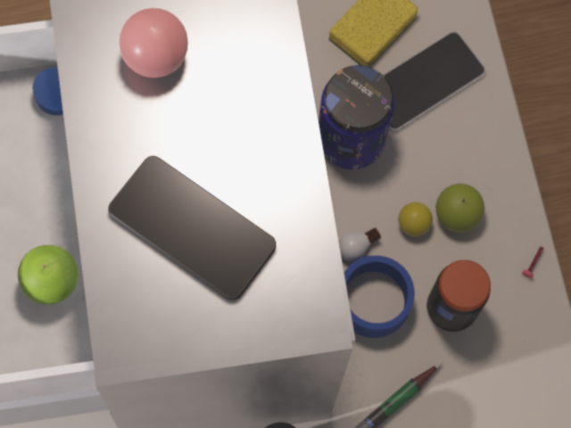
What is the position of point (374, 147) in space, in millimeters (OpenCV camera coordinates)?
(109, -81, 1784)

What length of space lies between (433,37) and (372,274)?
0.331m

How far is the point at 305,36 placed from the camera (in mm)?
1903

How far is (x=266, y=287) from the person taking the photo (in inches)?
53.86

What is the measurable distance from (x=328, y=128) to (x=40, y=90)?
37.6 cm

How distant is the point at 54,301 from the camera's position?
1.464 m

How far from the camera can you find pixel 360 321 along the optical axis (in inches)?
68.69

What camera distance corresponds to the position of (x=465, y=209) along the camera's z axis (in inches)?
70.13

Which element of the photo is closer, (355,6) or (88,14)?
(88,14)

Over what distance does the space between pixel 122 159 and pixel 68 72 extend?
105 mm

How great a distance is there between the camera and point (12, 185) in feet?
5.023

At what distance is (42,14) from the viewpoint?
2.729 metres

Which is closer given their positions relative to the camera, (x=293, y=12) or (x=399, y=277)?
(x=293, y=12)

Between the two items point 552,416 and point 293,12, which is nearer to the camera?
point 293,12

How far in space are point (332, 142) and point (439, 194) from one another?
6.52 inches

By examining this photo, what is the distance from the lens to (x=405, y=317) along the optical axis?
69.01 inches

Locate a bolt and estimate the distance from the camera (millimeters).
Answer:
(533, 264), 1810 millimeters

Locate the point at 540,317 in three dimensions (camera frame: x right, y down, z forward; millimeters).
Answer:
(315, 128, 1800)
